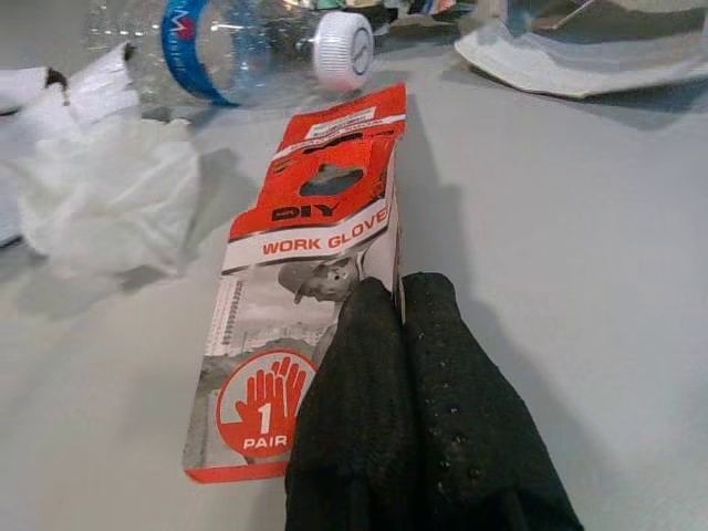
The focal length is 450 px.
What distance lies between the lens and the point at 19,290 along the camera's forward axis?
15.0cm

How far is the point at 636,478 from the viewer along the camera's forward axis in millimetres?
84

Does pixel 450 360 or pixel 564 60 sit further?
pixel 564 60

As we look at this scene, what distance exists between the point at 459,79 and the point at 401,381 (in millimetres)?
205

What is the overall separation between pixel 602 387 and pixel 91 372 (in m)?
0.13

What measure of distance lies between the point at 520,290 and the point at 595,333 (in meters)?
0.02

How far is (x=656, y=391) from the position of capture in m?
0.10

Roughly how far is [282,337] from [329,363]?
42 mm

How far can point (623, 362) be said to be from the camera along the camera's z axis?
4.05 inches

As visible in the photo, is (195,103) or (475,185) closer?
(475,185)

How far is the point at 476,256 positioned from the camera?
13.2cm

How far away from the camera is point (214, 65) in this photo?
0.726 feet

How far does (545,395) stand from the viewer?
0.10 m

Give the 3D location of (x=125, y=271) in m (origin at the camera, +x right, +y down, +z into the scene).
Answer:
(-0.075, 0.002, 0.146)

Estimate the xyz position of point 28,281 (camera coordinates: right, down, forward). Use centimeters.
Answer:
(-11.1, 0.5, 15.2)

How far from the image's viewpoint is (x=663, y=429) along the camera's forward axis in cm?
9.0

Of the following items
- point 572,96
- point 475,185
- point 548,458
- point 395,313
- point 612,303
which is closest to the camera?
point 548,458

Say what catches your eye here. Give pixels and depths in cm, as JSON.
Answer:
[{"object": "flat red glove card", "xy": [311, 293], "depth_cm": 11.5}]
